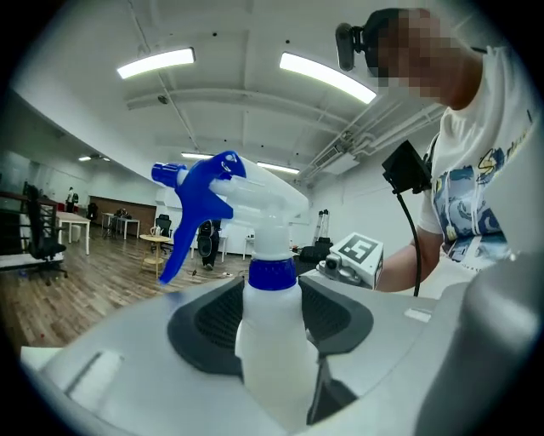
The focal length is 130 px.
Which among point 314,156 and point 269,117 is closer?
point 269,117

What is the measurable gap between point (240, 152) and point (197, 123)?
145.7 centimetres

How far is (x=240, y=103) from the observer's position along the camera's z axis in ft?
6.00

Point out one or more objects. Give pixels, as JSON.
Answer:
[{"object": "bottle", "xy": [270, 333]}]

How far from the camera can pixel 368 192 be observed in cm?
239.5

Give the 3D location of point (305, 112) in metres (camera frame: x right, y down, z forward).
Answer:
(0.668, -1.984, 2.035)

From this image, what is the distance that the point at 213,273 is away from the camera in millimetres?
2476

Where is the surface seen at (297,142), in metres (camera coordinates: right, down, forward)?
(0.684, -1.854, 2.956)

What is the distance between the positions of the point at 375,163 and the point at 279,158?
2610mm

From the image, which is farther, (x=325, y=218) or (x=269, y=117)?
(x=325, y=218)

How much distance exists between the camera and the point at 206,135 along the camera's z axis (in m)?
2.90

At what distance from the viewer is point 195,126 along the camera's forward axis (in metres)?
2.52

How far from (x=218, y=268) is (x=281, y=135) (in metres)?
3.54

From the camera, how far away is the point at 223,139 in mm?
3045

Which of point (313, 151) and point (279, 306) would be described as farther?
point (313, 151)

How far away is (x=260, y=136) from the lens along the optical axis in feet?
9.50

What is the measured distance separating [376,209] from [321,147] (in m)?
2.01

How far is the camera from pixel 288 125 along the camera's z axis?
246.2cm
